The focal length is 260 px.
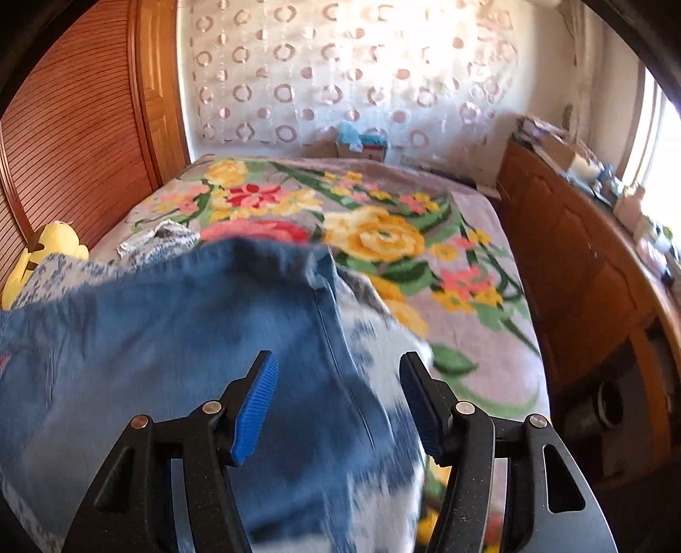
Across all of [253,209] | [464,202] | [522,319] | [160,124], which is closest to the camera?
[522,319]

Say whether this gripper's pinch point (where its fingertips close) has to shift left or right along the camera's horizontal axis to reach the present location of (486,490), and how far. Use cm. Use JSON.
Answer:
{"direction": "right", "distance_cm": 3.3}

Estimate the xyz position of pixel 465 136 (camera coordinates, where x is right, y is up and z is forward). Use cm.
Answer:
(87.1, 107.1, 142.3)

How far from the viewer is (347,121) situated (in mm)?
1542

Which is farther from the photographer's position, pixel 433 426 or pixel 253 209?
pixel 253 209

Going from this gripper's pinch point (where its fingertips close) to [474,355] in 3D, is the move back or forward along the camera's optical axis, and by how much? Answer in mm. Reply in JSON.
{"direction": "forward", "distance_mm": 369}

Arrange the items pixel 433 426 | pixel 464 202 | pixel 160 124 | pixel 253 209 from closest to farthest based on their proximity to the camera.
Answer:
pixel 433 426 → pixel 253 209 → pixel 464 202 → pixel 160 124

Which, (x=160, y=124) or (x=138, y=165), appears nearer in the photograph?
(x=138, y=165)

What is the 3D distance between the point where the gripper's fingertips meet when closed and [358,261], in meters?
0.56

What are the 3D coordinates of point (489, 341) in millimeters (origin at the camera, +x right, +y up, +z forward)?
(340, -105, 522)

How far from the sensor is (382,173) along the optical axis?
1043mm

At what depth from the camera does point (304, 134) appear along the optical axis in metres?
1.63

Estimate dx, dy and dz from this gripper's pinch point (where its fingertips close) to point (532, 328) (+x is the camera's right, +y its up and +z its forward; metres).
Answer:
(0.503, -0.051, 0.421)

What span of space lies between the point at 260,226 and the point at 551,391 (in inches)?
53.26

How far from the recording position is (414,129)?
1492 millimetres

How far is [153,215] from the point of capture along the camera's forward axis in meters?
0.72

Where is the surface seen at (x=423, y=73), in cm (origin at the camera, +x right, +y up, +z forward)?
(54.5, 140.1, 119.0)

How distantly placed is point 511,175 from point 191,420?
197.8 cm

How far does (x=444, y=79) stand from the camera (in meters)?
1.18

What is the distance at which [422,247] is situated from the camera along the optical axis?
29.01 inches

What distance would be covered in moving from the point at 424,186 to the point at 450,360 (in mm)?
798

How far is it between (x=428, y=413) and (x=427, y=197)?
1.02m

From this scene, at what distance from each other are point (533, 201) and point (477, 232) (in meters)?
0.80

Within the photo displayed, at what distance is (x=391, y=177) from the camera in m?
1.03

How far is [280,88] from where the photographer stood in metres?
1.39

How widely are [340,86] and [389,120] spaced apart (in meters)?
0.40

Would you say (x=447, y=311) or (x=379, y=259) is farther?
(x=379, y=259)
